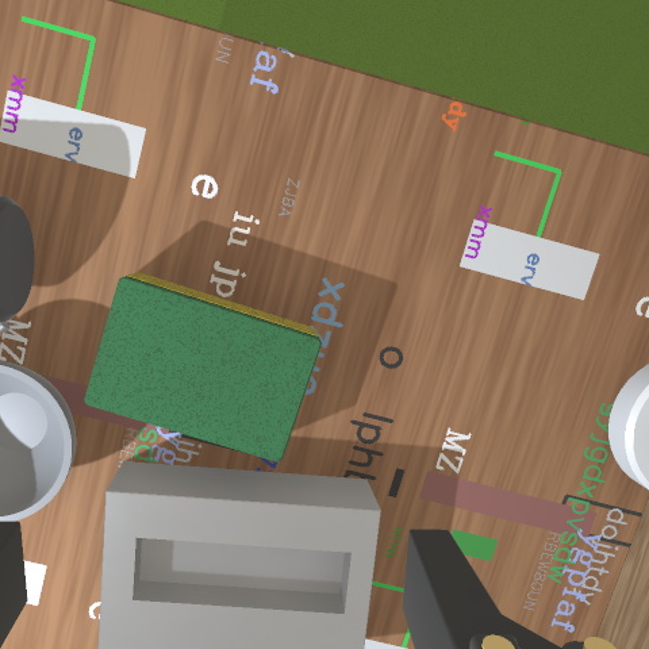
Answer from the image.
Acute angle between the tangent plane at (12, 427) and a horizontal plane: 0°
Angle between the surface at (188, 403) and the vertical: 90°
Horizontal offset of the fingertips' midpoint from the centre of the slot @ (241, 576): 0.12 metres
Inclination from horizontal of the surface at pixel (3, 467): 43°
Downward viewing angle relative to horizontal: 79°
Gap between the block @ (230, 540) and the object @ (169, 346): 0.02 metres
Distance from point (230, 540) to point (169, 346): 0.11 metres
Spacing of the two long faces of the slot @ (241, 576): 0.04 metres
